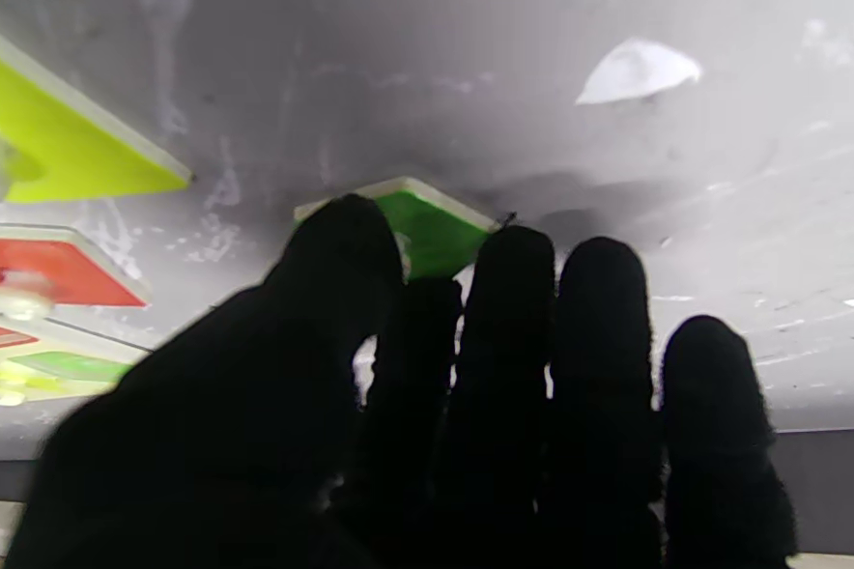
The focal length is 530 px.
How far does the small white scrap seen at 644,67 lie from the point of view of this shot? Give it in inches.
Close to 3.0 inches.
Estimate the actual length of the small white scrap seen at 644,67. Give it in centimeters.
close to 1.4 centimeters
